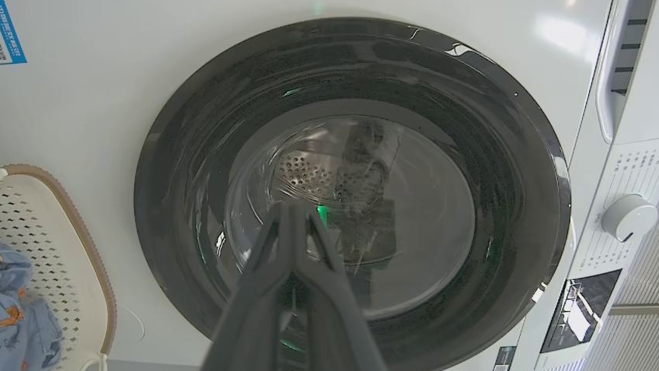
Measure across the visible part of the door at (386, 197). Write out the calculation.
Physical span ≈ 40.5 cm
Opposite edges: (144, 144), (552, 235)
Span in pixels = √((552 − 144)² + (235 − 144)²) = 418 px
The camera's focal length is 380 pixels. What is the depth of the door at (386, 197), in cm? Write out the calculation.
Distance = focal length × physical span / span in pixels = 380 × 40.5 / 418 = 36.8 cm
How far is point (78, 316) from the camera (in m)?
0.484
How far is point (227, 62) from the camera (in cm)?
33.1
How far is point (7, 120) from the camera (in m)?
0.408
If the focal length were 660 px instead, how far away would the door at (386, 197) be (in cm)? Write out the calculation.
Distance = focal length × physical span / span in pixels = 660 × 40.5 / 418 = 63.9 cm
